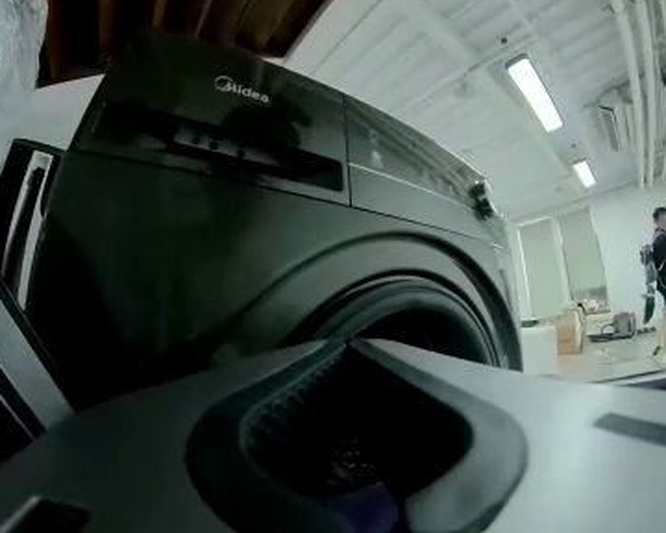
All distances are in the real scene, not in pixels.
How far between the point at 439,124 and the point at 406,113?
1.492 feet

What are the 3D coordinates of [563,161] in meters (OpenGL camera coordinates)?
(3.356, 1.371, -3.140)

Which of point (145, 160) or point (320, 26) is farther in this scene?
point (320, 26)

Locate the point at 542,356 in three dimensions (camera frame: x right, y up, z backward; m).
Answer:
(2.190, -1.044, -2.570)

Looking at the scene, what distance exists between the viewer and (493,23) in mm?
1417

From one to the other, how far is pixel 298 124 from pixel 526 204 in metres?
6.427

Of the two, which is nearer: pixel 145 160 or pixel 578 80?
pixel 145 160

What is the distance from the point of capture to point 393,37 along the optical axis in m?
1.682

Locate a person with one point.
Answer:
(663,258)

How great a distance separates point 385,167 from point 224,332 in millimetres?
203

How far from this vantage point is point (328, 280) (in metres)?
0.215

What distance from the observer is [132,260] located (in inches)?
5.51

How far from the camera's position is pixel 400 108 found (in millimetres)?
2518

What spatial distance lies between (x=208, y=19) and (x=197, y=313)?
195.1 cm

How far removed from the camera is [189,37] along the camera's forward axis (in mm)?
171

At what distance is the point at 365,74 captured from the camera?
6.857 ft

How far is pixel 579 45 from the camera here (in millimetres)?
1405

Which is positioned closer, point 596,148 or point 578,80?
point 578,80
